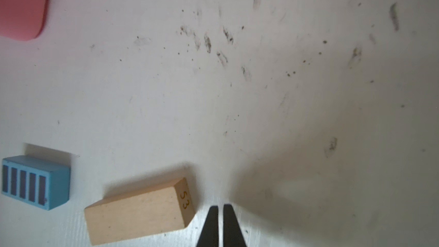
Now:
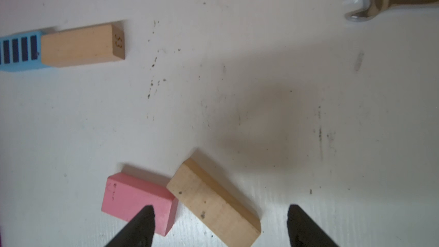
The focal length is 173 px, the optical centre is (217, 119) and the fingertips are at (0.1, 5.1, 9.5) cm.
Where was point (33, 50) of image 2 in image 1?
[40, 193]
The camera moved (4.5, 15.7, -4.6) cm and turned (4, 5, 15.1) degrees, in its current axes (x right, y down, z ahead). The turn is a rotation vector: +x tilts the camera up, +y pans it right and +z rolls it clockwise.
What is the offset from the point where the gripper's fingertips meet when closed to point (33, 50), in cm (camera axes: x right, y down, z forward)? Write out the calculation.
Same point in image 1: (40, 193)
Lens distortion: small
With the camera's turn undone = (40, 193) rotated by (-4, -5, -15.1) degrees = (29, 269)
Shift in y = 269 - 50 = 219 px
Pixels from centre = 269 - 119 = 150 px
Depth = (focal length * move down - pixels from centre * move ahead) / shift = (173 * 15.7 - 150 * (-4.6)) / 219 = (2716.1 - (-690)) / 219 = 3406.1 / 219 = 15.6 cm
Right of the camera: about -16.7 cm
Down from the camera: about -5.8 cm
From the fingertips = (right, down, depth) - fingertips = (-16.7, -5.8, 15.6) - (0.1, 5.1, 9.5) = (-16.8, -10.9, 6.1) cm
Between the fingers? no
